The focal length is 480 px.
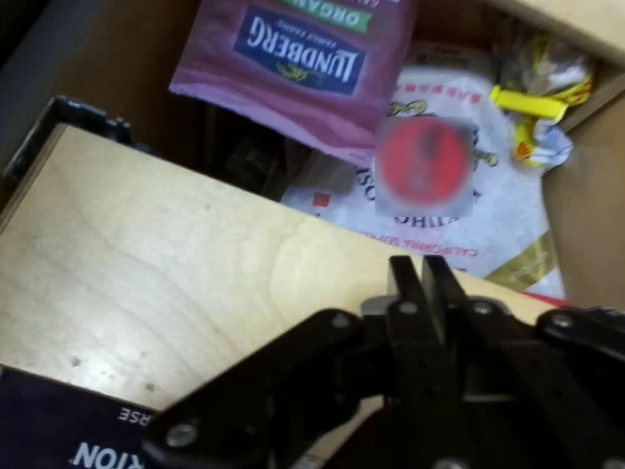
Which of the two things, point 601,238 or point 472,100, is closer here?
point 601,238

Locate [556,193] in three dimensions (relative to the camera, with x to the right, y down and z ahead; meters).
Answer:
(0.223, -0.037, 0.431)

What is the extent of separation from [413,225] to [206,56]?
8.04 inches

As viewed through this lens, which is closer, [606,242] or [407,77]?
[606,242]

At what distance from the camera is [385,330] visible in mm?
124

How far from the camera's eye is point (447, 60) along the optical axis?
0.42m

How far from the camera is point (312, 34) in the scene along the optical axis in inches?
13.17

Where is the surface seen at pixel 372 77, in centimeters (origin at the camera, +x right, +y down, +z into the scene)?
(4.3, -11.4, 34.6)

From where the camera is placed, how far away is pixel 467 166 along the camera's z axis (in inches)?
16.24

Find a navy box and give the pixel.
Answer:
[42, 423]

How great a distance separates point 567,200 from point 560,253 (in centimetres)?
4.8

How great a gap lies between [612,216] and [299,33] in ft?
0.88

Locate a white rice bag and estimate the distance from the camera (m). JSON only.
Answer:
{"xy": [505, 215], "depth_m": 0.402}

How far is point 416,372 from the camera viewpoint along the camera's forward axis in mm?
93

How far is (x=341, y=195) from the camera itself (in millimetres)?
395

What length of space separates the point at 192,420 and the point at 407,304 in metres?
0.07

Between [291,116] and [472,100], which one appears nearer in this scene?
[291,116]

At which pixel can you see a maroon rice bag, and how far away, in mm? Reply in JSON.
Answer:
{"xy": [284, 77], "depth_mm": 325}

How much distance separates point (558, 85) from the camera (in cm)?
38.1

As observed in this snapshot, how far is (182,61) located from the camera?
302 millimetres
